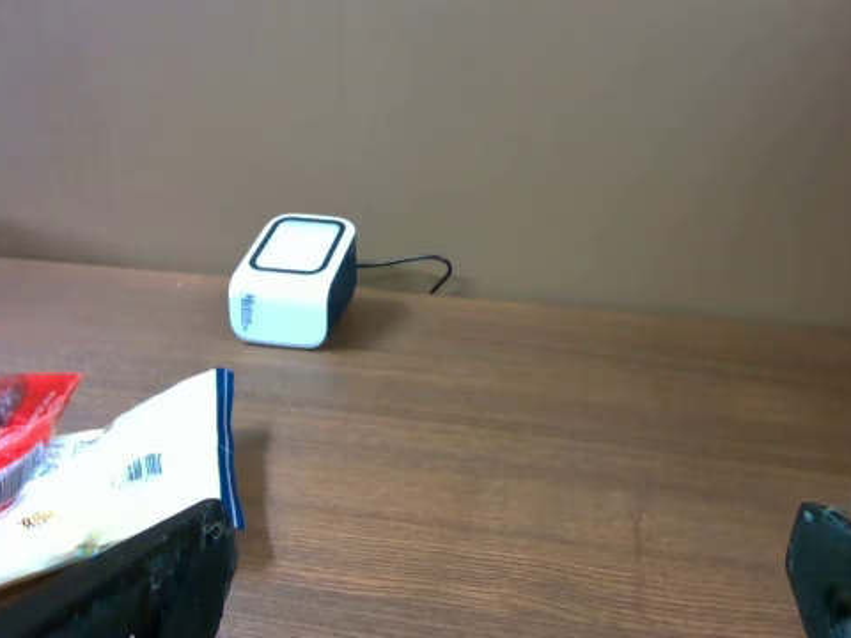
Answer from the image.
If you were moving the white barcode scanner @ 295,275 instead, would you move it right or left, as the camera sees it, to put it dead centre?
right
A robot computes the horizontal offset from the red stick pack @ 7,408 to the white barcode scanner @ 295,275 in image pixels, with x increasing rightward. Is that offset positive or negative?
positive
Turn the image a quarter turn counterclockwise. Which of the white barcode scanner @ 295,275 or the red stick pack @ 7,408 would then be further right?
the red stick pack
Sorting the white barcode scanner @ 295,275 and the red stick pack @ 7,408 by pixel row counted from the top, largest first, which ends up first in the list: the red stick pack @ 7,408 or the white barcode scanner @ 295,275?
the red stick pack
To lose sight of the red stick pack @ 7,408 as quickly as possible by panning, which way should the camera go, left or right?
right
